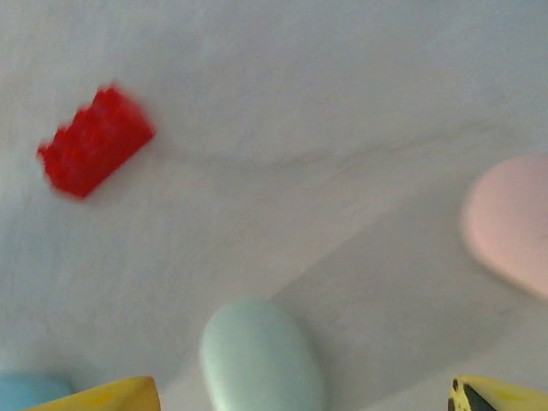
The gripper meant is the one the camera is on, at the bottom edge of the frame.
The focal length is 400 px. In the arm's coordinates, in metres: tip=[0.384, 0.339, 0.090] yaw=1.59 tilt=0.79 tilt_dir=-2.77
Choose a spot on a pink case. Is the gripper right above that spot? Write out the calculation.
Pink case: pixel (546, 229)
Spot straight below the gripper: (363, 380)
Offset right in the picture: about 0.066 m
Offset up in the picture: about 0.047 m
Picture right, in the arm's axes = (cos(yaw), sin(yaw)) = (cos(1.59), sin(1.59)) = (-0.019, 1.000)
Picture up, in the arm's axes = (-sin(yaw), cos(yaw)) = (-1.000, -0.019)
Move = offset right * picture right + offset up * picture up = 0.066 * (-0.019, 1.000) + 0.047 * (-1.000, -0.019) = (-0.048, 0.065) m
Target = tip + move = (0.384, 0.339) + (-0.048, 0.065) = (0.336, 0.404) m
Length of the move = sqrt((-0.048)^2 + 0.065^2) = 0.081 m
Lined up (within 0.02 m)? 0.081 >= 0.02, so no
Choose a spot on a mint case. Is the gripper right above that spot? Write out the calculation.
Mint case: pixel (263, 371)
Spot straight below the gripper: (363, 380)
Offset right in the picture: about -0.034 m
Offset up in the picture: about 0.004 m
Picture right, in the arm's axes = (cos(yaw), sin(yaw)) = (cos(1.59), sin(1.59)) = (-0.019, 1.000)
Picture up, in the arm's axes = (-sin(yaw), cos(yaw)) = (-1.000, -0.019)
Move = offset right * picture right + offset up * picture up = -0.034 * (-0.019, 1.000) + 0.004 * (-1.000, -0.019) = (-0.003, -0.034) m
Target = tip + move = (0.384, 0.339) + (-0.003, -0.034) = (0.381, 0.305) m
Length of the move = sqrt((-0.003)^2 + (-0.034)^2) = 0.034 m
Lined up (within 0.02 m)? 0.034 >= 0.02, so no
